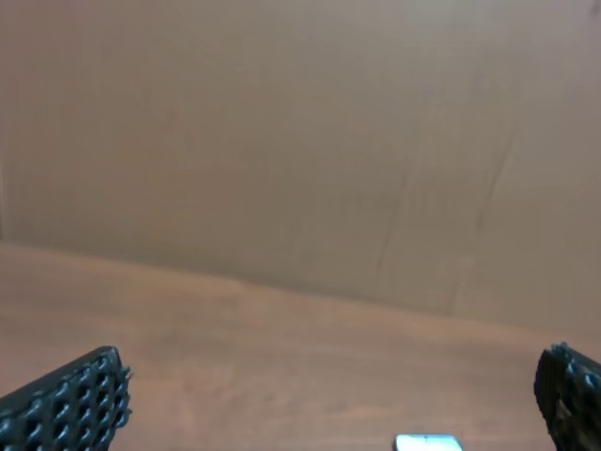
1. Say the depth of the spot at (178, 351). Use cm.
51.4
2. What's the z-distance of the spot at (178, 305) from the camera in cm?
60.4
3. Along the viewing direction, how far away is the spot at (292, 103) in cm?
59.7
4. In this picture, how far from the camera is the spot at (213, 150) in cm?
62.7
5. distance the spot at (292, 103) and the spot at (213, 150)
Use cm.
14.0
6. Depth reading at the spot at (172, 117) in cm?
61.2
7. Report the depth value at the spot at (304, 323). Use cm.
61.1
